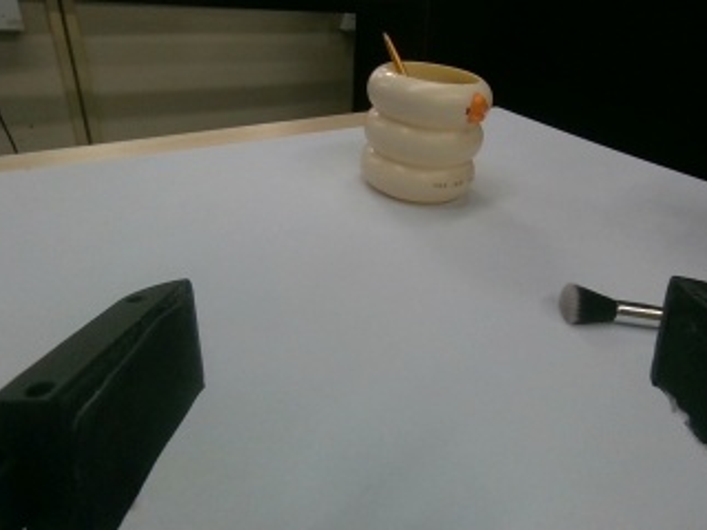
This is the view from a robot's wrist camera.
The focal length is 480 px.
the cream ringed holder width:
9.4 centimetres.
